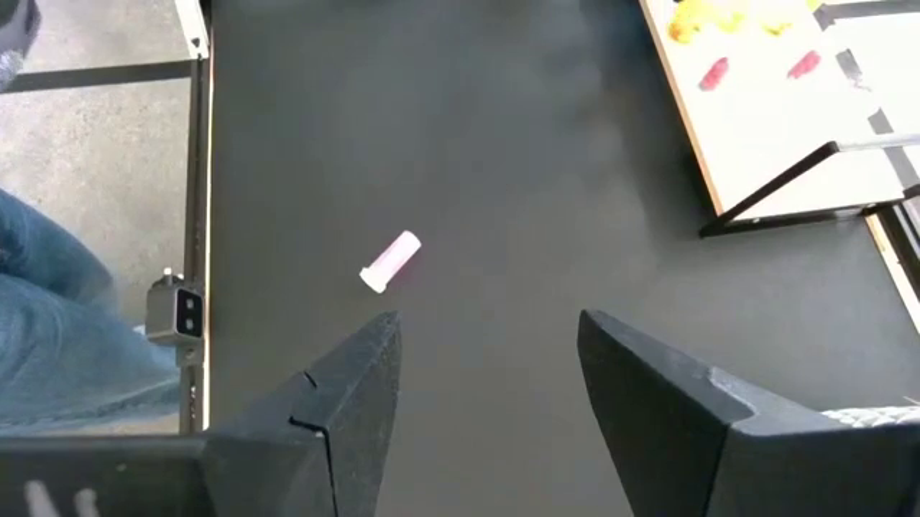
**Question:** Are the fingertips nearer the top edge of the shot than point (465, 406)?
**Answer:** yes

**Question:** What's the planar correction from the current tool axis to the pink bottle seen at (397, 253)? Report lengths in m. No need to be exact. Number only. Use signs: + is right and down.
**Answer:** (-0.07, 0.10)

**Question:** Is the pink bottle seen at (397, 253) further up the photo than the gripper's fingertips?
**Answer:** yes

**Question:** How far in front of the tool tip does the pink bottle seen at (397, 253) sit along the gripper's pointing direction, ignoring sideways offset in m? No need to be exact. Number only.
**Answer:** 0.33

